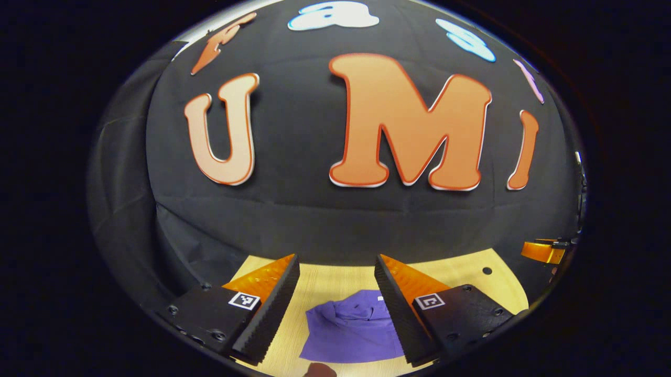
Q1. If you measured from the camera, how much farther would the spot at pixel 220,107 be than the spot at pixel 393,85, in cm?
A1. 6.7

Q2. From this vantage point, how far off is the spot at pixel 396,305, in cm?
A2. 7.8

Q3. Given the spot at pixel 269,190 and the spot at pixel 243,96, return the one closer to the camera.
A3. spot at pixel 243,96

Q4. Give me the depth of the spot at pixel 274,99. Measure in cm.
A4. 26.1

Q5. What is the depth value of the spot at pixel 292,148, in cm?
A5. 31.8

